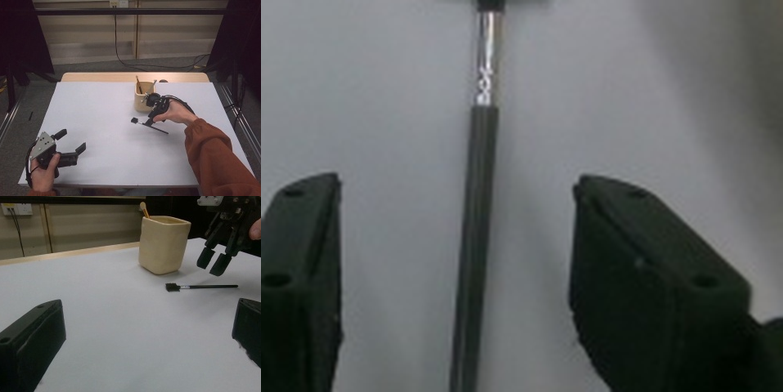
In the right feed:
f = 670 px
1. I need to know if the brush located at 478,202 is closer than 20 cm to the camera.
yes
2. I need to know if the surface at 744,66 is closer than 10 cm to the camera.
no
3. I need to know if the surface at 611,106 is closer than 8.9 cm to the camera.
no
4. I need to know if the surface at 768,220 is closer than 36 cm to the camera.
yes
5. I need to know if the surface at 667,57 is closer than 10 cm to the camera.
no
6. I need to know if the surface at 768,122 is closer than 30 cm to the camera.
yes
